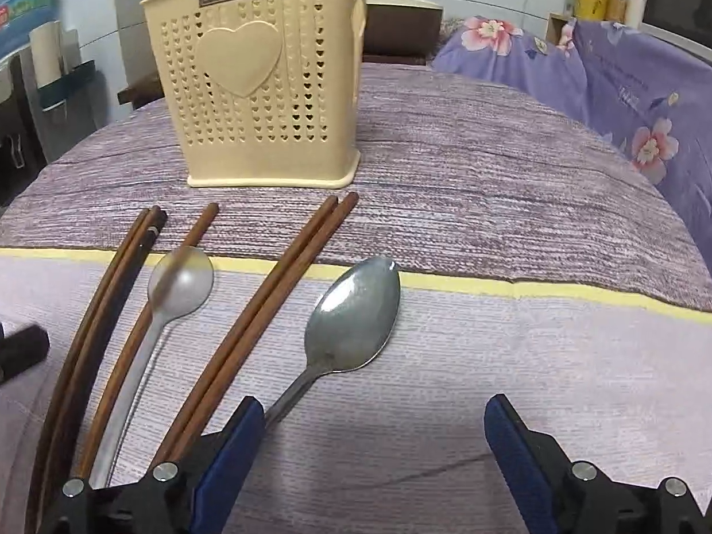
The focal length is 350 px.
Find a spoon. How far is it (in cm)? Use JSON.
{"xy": [349, 328], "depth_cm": 14.0}
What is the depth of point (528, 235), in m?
0.21
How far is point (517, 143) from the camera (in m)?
0.31
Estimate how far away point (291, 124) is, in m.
0.20
